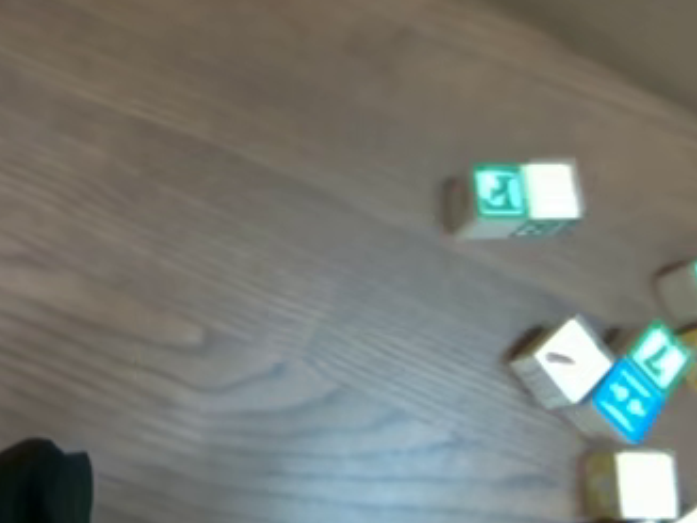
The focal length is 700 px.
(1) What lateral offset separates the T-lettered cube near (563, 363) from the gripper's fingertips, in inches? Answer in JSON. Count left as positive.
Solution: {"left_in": -3.0}
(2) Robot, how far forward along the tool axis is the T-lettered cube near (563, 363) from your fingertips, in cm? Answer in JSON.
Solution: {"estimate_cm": 20.4}
